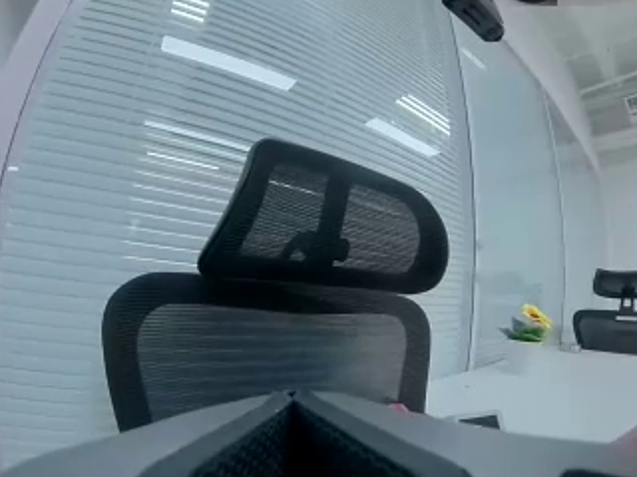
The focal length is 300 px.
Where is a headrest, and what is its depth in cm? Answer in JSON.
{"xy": [307, 215], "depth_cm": 35.4}
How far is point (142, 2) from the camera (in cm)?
42.5
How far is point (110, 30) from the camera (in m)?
0.397
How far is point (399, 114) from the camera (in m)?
0.695
